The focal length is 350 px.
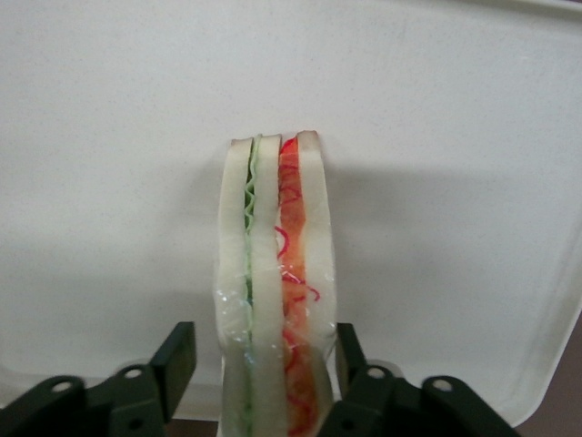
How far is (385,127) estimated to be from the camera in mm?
188

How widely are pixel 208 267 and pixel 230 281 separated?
0.073 m

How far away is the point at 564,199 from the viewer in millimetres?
207

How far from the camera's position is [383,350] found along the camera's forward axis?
234 mm

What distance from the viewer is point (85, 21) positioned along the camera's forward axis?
0.543 ft

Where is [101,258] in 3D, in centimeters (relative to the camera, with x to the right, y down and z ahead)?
(-11.2, 2.0, 20.4)

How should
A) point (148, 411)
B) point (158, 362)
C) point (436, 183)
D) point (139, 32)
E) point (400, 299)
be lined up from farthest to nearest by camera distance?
point (400, 299)
point (436, 183)
point (139, 32)
point (158, 362)
point (148, 411)

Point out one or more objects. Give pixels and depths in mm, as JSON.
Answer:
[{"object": "sandwich", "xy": [272, 309], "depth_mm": 136}]

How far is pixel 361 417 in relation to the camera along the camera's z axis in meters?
0.086

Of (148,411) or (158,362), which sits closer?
(148,411)

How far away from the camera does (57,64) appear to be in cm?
17.1

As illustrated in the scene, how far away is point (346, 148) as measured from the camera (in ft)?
0.625

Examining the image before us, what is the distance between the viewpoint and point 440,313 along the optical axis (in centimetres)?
22.8

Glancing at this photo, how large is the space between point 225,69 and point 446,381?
6.43 inches

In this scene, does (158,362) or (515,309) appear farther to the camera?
(515,309)

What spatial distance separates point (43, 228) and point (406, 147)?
20.7cm

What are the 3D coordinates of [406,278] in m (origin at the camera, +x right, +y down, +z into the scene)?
(0.070, 0.034, 0.218)

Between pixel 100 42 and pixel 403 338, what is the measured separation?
0.240 metres
